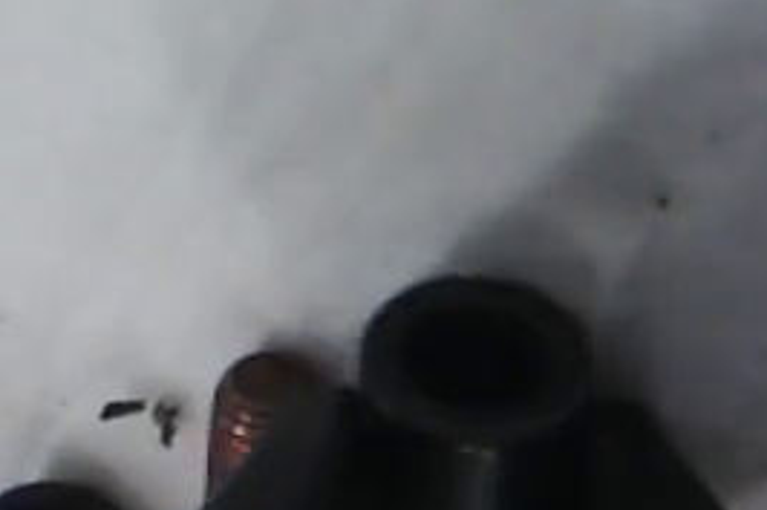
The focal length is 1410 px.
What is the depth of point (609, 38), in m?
0.10
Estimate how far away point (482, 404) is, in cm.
11.2
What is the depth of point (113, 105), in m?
0.12
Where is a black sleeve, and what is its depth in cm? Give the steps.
Pixel: (462, 497)
Endpoints: (358, 478), (555, 506)
Apparent size = sqrt((555 - 358)^2 + (506 - 478)^2) = 199 px
Real size: about 1.5 cm
Distance from the camera = focal length * real size / apparent size = 1410 * 1.5 / 199 = 10.6 cm
